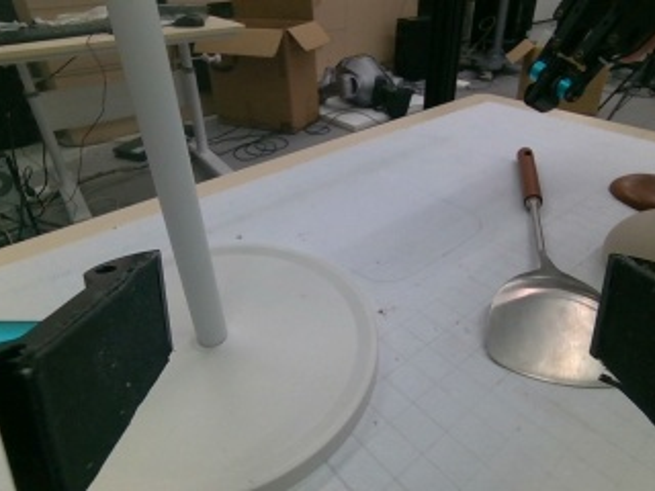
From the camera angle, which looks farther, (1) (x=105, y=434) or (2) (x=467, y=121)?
(2) (x=467, y=121)

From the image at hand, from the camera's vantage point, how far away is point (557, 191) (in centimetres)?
45.5

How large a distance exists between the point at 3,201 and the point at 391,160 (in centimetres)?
139.8

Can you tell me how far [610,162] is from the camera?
0.514 metres

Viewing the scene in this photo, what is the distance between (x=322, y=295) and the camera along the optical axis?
313mm

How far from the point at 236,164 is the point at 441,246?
184.8 cm

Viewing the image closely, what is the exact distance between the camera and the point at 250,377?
255mm

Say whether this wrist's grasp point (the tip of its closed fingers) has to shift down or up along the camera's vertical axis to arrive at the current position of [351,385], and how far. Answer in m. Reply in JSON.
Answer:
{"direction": "down", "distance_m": 0.071}

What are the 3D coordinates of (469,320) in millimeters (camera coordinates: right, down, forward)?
(98, 51, 303)

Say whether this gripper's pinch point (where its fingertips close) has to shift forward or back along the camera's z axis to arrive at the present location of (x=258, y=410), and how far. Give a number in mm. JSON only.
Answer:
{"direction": "forward", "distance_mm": 124}

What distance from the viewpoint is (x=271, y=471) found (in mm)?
209

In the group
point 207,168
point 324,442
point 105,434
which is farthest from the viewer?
point 207,168

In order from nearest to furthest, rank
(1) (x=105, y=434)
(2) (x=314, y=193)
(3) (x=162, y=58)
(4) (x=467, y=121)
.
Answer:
(1) (x=105, y=434)
(3) (x=162, y=58)
(2) (x=314, y=193)
(4) (x=467, y=121)

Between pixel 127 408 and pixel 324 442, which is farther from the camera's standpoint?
pixel 324 442

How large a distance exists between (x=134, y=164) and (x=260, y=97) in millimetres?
744

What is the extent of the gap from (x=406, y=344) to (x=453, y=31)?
4.573ft

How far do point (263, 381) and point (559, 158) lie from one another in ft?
1.489

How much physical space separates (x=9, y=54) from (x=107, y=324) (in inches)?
59.84

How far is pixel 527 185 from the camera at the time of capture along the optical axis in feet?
1.454

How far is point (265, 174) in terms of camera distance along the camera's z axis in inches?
19.97

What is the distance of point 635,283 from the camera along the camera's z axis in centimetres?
8.0

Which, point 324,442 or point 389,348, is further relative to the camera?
point 389,348

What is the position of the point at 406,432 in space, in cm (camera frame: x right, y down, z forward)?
(4.2, 9.9, 23.5)

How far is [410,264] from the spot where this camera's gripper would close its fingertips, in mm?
249

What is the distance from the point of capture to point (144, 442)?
22.2 centimetres

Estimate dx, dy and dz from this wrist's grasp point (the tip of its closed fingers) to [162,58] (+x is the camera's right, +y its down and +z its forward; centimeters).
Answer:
(-8.1, -8.6, 7.4)

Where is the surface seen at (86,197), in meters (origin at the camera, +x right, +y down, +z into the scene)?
(-1.007, -0.201, 1.872)
